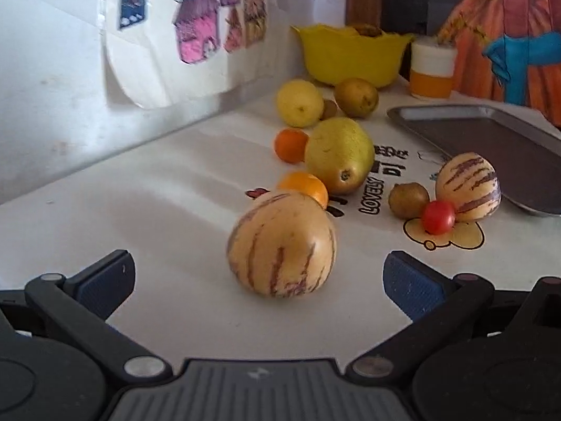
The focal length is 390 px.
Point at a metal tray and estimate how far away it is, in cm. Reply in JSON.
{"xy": [543, 175], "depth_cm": 32.2}
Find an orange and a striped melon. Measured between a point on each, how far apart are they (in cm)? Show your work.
Orange: at (289, 144), depth ≈ 33.3 cm
Striped melon: at (280, 249), depth ≈ 16.2 cm
Difference in the image plane ≈ 5.3 cm
Depth difference = 33.3 - 16.2 = 17.1 cm
Straight-line distance = √(difference in the image plane² + depth difference²) = √(5.3² + 17.1²) = 17.9 cm
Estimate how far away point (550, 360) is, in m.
0.049
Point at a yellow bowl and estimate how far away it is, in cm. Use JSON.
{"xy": [335, 54], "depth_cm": 58.7}
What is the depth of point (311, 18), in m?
0.754
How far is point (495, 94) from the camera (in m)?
0.862
